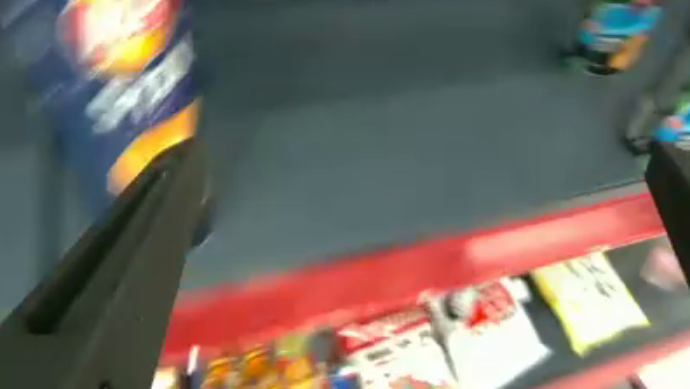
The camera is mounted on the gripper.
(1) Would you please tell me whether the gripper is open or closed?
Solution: The gripper is open.
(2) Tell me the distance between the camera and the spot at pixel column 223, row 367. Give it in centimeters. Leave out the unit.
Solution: 66.4
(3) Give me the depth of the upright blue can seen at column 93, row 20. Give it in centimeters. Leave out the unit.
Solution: 22.4
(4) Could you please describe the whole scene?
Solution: A blurry, tilted view shows dark grey shelves with red front edges, framed by two black gripper fingers. A dark blue container with orange, red and white markings is on the left, and smaller items with blue on them are at the right edge. Colourful packages, including white and red ones and a yellow one, lie on the level below.
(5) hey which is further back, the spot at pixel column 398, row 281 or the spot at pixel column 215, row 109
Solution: spot at pixel column 215, row 109
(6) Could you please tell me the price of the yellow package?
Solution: Can't tell from the photo.
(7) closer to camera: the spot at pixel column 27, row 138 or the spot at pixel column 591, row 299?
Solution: spot at pixel column 27, row 138
